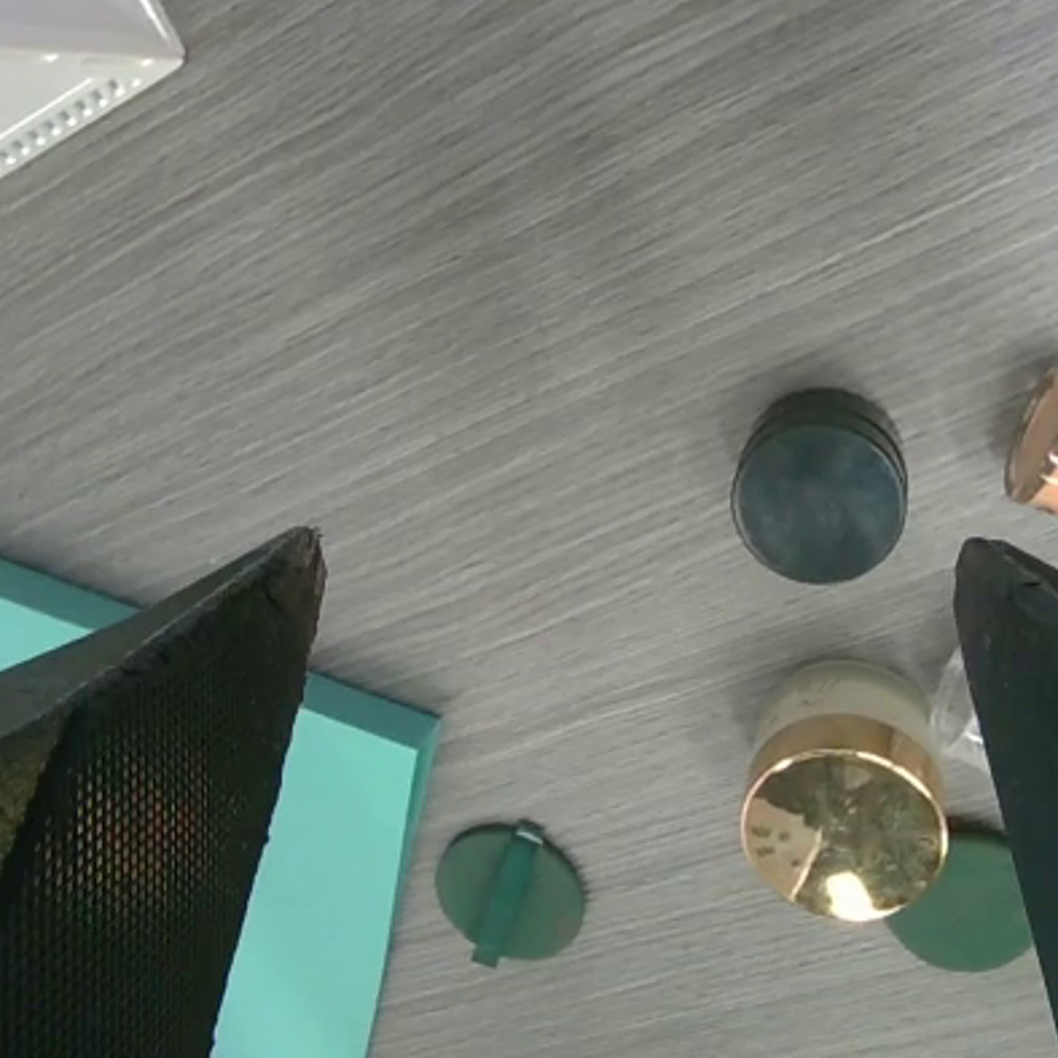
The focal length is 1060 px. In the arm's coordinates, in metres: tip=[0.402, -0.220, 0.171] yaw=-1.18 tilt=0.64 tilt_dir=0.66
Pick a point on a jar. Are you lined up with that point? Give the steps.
Jar: pixel (820, 484)
Spot straight below the gripper: (760, 344)
Offset right in the image ≈ 0.020 m
Offset up in the image ≈ -0.030 m
Image right, in the arm's axes = (cos(yaw), sin(yaw)) = (cos(-1.18), sin(-1.18)) = (0.381, -0.925)
Image up, in the arm's axes = (-sin(yaw), cos(yaw)) = (0.925, 0.381)
Move = offset right × image right + offset up × image up = 0.020 × (0.381, -0.925) + (-0.030) × (0.925, 0.381) = (-0.020, -0.030) m
Goal = tip + move = (0.402, -0.220) + (-0.020, -0.030) = (0.382, -0.250) m
Length of the move = √((-0.020)² + (-0.030)²) = 0.036 m
Lined up (within 0.02 m)? 0.036 ≥ 0.02, so no
